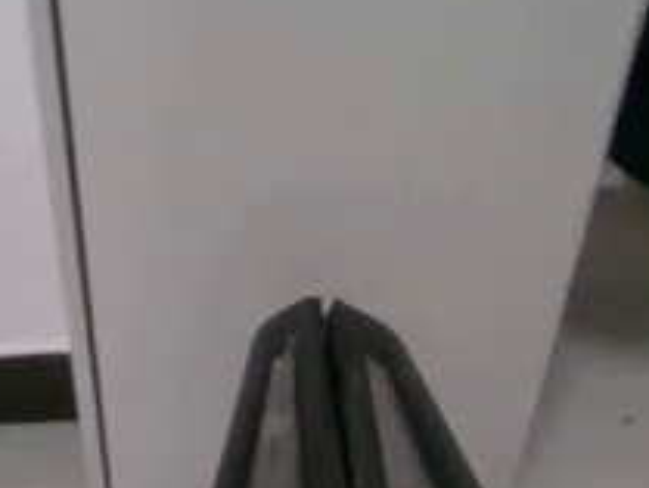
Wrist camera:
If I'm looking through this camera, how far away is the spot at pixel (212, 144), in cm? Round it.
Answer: 40
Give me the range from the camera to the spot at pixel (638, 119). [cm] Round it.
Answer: 54
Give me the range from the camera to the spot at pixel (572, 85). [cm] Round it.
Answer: 42
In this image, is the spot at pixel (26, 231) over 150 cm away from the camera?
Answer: no
